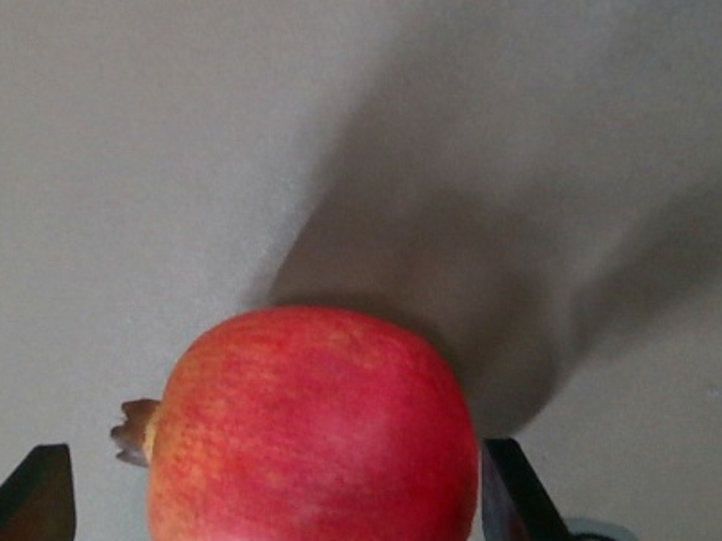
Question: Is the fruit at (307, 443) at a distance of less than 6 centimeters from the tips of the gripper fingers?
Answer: Yep.

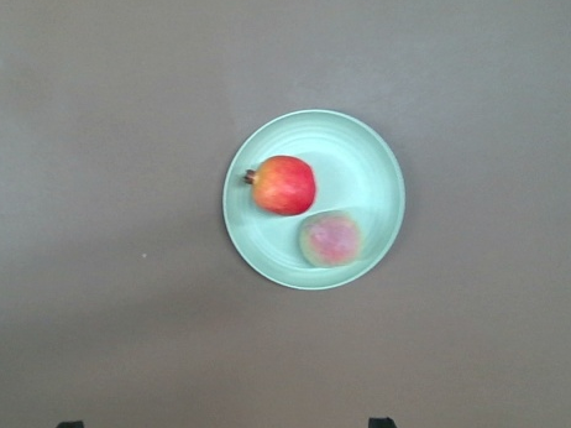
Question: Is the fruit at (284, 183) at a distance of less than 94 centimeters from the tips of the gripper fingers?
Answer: Yep.

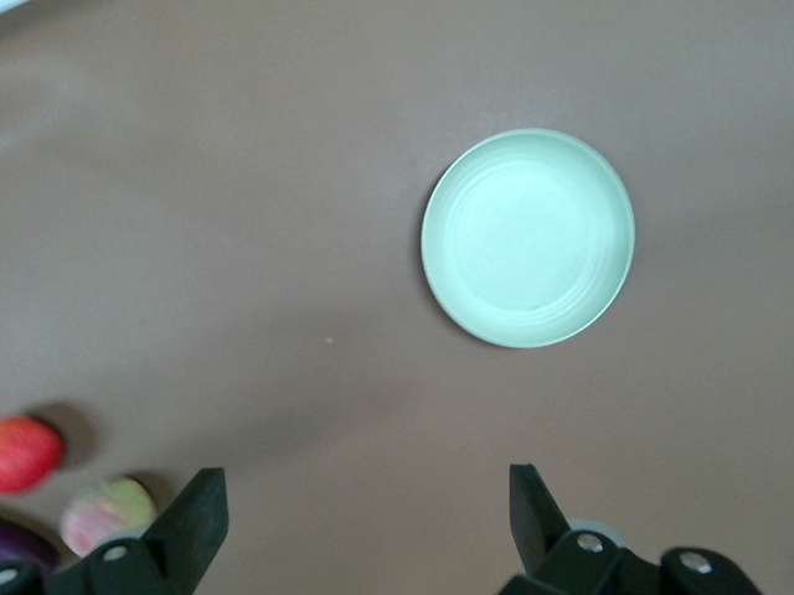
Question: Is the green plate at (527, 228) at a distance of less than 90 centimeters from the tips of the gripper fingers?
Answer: Yep.

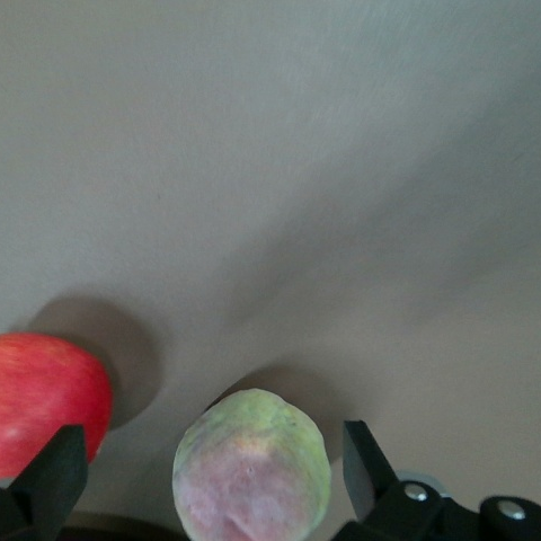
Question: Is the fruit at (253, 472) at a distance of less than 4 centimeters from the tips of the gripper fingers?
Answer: Yep.

